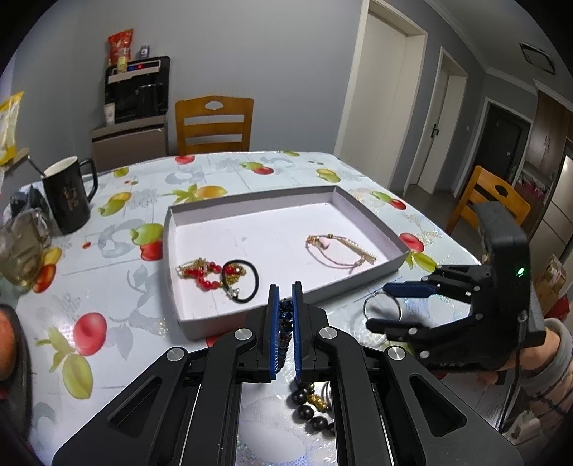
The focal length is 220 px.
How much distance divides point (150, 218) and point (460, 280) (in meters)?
0.435

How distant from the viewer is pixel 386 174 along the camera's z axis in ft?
7.278

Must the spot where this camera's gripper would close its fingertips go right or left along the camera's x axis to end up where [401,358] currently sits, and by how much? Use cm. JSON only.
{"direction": "right", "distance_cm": 3.8}

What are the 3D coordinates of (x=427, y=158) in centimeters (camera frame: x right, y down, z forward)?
(221.6, -124.2, 280.0)

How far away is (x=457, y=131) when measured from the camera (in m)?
2.288

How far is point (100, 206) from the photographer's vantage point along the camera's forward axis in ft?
1.037

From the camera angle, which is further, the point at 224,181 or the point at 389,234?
the point at 224,181

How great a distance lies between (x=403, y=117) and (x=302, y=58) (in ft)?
4.315

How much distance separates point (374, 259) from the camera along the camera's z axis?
29.6cm

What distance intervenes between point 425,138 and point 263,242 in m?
3.307

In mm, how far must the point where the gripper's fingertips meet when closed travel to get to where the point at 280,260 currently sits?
147

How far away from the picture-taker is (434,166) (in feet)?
9.030

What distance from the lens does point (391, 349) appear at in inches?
2.51

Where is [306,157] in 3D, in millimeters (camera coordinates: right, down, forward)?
(58, -238, 633)

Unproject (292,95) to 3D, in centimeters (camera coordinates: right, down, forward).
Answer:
(4.1, -96.7, 129.1)

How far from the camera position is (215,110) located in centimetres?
97.5

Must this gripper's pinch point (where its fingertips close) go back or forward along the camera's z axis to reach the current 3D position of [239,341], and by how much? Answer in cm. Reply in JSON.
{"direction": "back", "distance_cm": 6.0}

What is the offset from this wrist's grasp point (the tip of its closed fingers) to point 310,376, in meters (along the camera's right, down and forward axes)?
(0.008, 0.012, -0.067)

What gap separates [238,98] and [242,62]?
333 millimetres

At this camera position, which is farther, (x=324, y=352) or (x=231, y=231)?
(x=231, y=231)

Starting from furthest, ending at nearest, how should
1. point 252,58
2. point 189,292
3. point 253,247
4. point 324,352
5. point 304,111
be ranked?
point 304,111
point 252,58
point 253,247
point 189,292
point 324,352

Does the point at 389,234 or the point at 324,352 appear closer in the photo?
the point at 324,352

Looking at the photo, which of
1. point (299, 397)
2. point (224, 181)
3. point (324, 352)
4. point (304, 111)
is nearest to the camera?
point (324, 352)

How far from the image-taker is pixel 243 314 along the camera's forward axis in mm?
179

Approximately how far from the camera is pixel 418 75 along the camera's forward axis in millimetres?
1478

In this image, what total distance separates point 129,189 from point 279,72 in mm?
1271

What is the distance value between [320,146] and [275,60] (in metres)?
0.773
